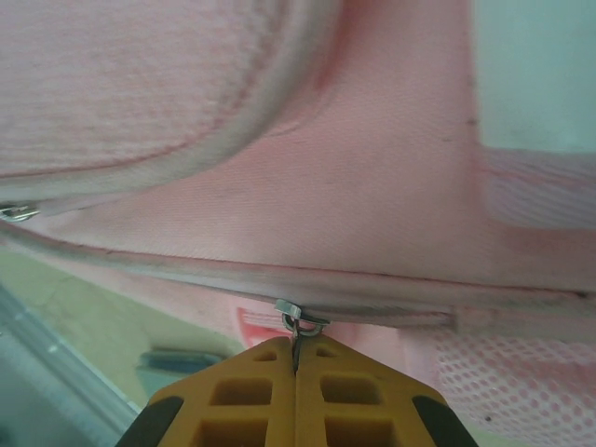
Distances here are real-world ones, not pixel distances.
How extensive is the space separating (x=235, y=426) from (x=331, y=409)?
1.6 centimetres

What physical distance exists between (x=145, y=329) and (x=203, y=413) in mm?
207

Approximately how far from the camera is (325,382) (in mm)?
71

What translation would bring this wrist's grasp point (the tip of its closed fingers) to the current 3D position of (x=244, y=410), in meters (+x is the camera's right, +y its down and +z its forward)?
(-0.010, -0.005, -0.034)

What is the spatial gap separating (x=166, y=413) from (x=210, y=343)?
164 mm

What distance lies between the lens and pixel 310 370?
0.237 ft

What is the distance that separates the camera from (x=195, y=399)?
0.063 metres

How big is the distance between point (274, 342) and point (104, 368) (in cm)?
28.0

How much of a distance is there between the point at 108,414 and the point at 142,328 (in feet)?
0.511

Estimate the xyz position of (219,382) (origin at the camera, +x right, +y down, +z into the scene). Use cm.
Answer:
(-1.5, 3.1, 6.9)

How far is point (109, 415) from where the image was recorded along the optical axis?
0.332 metres

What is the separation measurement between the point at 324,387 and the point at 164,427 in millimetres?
31

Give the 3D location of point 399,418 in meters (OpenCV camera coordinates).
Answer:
(0.016, 0.031, 0.058)

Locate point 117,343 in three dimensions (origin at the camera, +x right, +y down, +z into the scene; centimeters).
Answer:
(-13.6, 9.0, 26.9)

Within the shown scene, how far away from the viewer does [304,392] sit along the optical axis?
0.065 meters

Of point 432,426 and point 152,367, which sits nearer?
point 432,426

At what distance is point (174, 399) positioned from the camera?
0.062m

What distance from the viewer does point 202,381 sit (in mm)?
69

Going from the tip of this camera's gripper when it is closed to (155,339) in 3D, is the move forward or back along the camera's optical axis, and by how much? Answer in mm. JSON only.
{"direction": "forward", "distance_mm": 147}

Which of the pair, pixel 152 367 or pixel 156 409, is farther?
pixel 152 367

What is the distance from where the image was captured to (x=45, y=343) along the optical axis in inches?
13.18

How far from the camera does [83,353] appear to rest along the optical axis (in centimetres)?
30.6

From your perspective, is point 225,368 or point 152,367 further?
point 152,367

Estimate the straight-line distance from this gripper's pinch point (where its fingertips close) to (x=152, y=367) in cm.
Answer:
19.2
